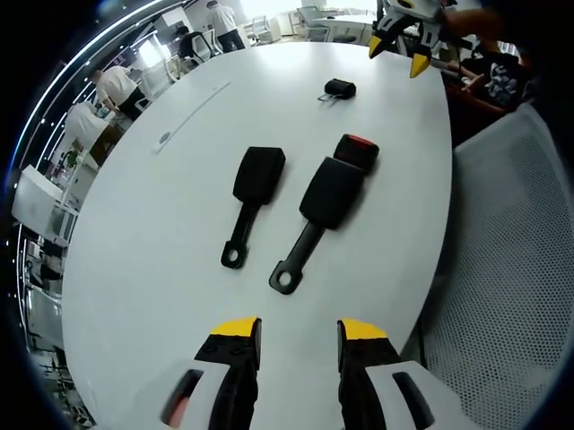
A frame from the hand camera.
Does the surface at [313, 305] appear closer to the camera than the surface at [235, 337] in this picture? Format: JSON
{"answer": false}
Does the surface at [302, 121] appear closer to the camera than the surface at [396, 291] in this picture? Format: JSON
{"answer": false}
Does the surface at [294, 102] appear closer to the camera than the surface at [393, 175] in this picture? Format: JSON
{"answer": false}
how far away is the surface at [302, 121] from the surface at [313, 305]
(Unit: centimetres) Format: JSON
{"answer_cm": 27.1}
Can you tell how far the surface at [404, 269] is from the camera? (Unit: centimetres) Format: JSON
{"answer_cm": 17.8}
